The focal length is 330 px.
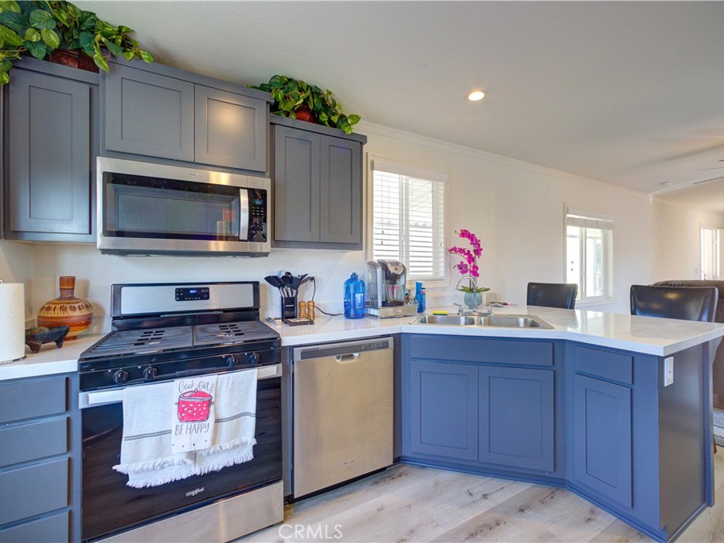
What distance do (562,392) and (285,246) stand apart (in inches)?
73.7

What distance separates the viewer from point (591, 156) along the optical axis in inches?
139

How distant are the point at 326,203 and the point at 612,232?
468cm

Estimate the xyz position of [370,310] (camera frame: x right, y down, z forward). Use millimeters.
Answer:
(70, 284, 2437)

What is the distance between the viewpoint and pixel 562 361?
1822 mm

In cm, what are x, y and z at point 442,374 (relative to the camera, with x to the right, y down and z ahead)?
(50, 63, 201)

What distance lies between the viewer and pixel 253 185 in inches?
77.7

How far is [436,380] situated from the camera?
2026 millimetres

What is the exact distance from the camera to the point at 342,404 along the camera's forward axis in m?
1.88

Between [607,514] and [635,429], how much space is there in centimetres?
56

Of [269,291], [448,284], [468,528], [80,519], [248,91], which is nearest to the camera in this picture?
[80,519]

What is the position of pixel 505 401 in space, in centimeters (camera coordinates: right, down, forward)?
(84, 76, 190)

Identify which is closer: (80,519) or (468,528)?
(80,519)

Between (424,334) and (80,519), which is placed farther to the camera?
(424,334)

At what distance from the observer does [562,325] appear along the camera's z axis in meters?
1.92

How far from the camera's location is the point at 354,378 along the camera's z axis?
1.91 meters

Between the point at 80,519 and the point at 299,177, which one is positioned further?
the point at 299,177

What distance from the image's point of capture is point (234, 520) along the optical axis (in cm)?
160

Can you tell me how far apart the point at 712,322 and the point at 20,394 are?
3435 millimetres

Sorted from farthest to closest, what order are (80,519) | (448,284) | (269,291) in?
(448,284)
(269,291)
(80,519)

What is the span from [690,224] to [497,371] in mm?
7403

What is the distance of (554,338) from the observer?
1819 millimetres

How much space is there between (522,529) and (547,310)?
1.53 m
